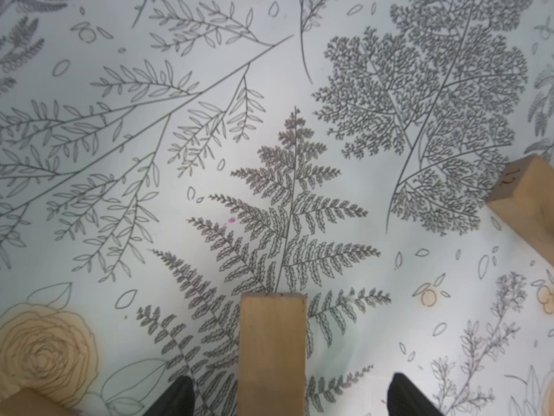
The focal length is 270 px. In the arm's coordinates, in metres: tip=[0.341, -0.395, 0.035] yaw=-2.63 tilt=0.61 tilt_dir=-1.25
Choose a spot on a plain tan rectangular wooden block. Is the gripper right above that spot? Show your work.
Plain tan rectangular wooden block: at (281, 380)
Going straight down, the gripper lands at: (285, 382)
Gap right in the image ≈ -0.001 m
Gap up in the image ≈ 0.000 m
Image right, in the arm's axes = (cos(yaw), sin(yaw)) = (cos(-2.63), sin(-2.63)) = (-0.872, -0.490)
Image up, in the arm's axes = (-sin(yaw), cos(yaw)) = (0.490, -0.872)
Move = gap right * image right + gap up * image up = -0.001 * (-0.872, -0.490) + 0.000 * (0.490, -0.872) = (0.001, 0.000) m
Goal = tip + move = (0.341, -0.395) + (0.001, 0.000) = (0.342, -0.395) m
Length of the move = sqrt(0.001^2 + 0.000^2) = 0.001 m
Lined up (within 0.02 m)? 0.001 < 0.02, so yes
